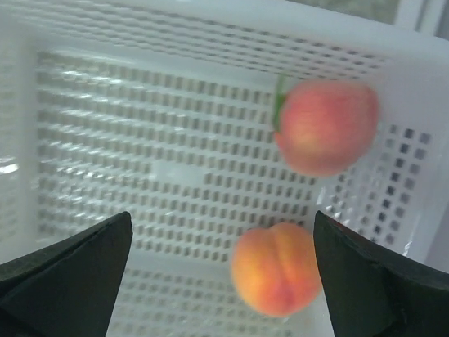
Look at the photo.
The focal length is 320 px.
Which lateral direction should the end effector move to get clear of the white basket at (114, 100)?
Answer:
right
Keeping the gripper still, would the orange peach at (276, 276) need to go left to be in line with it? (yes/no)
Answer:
yes
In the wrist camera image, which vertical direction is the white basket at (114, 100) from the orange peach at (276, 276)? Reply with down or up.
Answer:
up
